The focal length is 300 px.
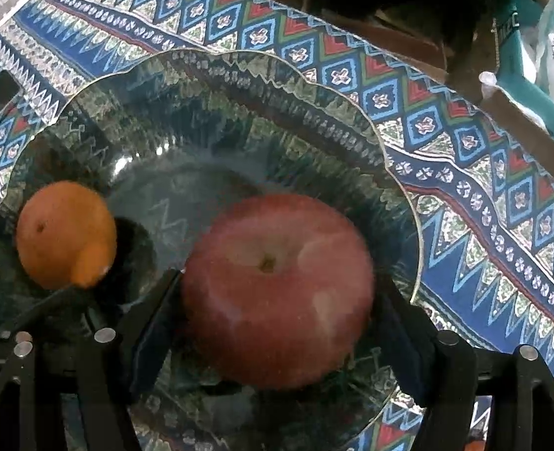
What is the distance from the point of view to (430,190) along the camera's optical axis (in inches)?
6.12

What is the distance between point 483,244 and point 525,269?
0.06m

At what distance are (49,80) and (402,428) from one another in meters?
0.40

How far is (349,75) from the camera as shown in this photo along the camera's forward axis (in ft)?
0.64

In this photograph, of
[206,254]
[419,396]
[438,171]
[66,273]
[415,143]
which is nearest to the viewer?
[419,396]

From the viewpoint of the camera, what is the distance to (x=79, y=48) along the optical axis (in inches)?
8.55

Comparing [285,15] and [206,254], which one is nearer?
[206,254]

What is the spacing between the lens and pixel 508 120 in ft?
0.98

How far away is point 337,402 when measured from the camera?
12.8cm

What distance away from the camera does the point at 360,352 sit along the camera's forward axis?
0.447ft

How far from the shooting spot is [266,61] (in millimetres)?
150

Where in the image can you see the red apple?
[278,291]

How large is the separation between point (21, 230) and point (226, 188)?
0.13 m

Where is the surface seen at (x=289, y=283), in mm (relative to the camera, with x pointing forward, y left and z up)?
(81, -3, -16)

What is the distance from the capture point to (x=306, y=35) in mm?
200

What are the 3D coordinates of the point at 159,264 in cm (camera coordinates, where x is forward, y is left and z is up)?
(16.9, 6.9, -2.3)

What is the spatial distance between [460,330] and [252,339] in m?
0.14

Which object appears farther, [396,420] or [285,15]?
[285,15]
